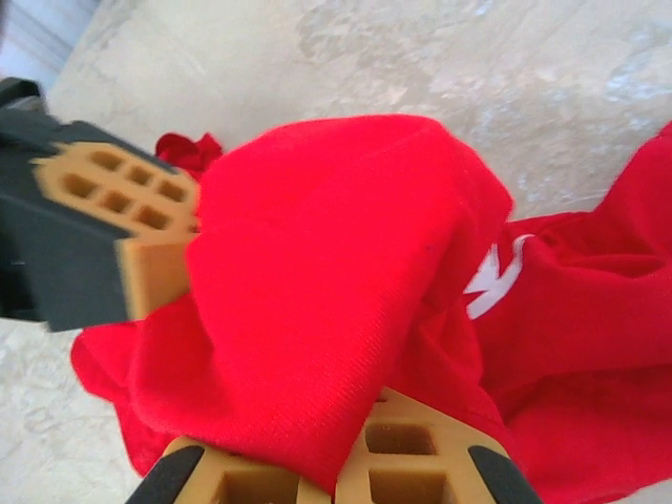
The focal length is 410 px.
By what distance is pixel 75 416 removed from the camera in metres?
0.34

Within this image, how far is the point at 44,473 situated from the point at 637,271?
0.43 meters

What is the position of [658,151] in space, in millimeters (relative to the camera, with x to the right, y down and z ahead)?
(147, -44, 185)

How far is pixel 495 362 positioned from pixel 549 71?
190mm

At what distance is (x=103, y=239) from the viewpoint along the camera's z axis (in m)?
0.12

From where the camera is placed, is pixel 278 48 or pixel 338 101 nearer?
pixel 338 101

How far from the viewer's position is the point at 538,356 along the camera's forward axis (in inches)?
7.21

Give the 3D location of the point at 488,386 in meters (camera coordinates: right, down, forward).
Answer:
(0.072, 0.063, 0.190)

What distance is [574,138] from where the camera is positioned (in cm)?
23.9

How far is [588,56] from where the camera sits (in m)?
0.25

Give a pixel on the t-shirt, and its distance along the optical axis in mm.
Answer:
[336, 273], 68 mm

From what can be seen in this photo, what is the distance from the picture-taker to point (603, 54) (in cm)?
24.9

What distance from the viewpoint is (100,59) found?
578mm

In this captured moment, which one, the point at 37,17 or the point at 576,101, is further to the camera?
the point at 37,17

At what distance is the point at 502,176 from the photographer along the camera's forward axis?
0.25 meters

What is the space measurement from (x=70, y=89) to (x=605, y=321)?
2.267 ft

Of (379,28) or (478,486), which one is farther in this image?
(379,28)

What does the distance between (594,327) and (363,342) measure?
0.510ft
